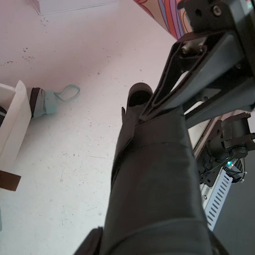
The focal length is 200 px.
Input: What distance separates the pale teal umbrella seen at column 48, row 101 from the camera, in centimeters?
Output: 44.6 centimeters
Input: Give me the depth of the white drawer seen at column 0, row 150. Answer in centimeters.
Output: 28.1 centimeters
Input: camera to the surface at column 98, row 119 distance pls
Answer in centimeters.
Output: 49.1 centimeters
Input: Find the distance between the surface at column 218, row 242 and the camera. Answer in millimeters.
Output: 66 millimeters
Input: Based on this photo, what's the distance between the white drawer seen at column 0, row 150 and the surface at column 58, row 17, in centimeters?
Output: 43.3 centimeters
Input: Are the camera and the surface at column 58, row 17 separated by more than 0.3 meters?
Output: yep
